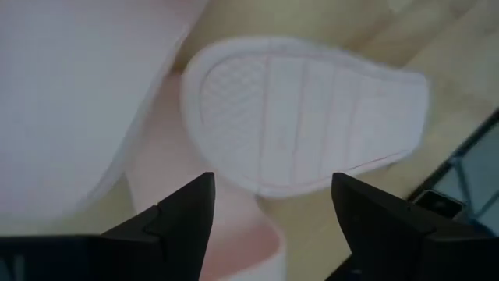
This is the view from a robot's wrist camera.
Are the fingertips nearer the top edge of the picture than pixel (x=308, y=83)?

no

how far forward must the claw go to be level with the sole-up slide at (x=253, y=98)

roughly 0.052 metres

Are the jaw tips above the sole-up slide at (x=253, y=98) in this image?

no

